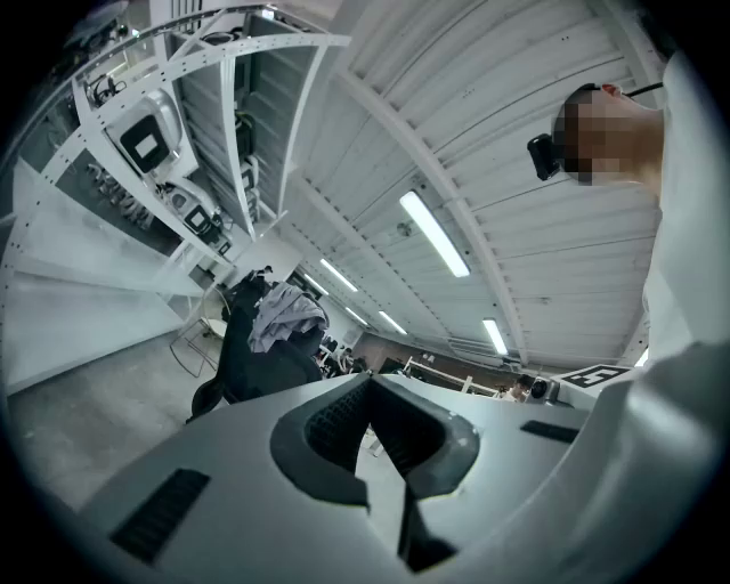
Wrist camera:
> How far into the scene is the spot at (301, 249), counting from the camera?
475.0 cm
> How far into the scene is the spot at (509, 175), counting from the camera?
109.0 cm
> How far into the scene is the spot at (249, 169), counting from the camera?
90.9 cm
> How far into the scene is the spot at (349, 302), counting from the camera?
470.3 cm
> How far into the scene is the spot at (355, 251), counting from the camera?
359.5 cm
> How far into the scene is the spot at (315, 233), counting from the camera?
395.0 cm
